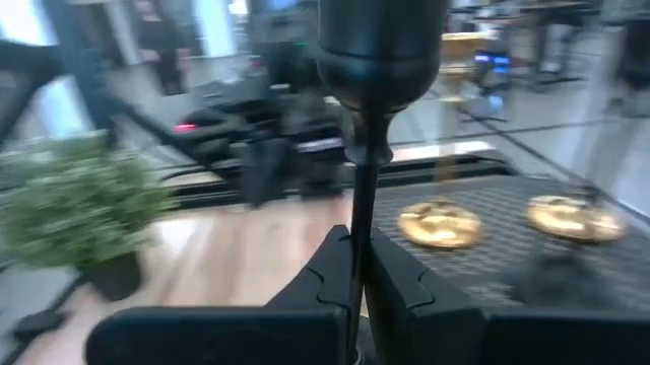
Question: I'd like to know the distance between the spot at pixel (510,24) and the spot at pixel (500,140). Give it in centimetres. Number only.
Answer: 194.1

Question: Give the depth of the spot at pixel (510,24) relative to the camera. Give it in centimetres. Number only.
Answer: 393.3

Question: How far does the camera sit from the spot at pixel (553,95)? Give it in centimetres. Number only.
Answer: 385.6

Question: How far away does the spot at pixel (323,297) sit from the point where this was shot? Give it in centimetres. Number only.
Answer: 6.2

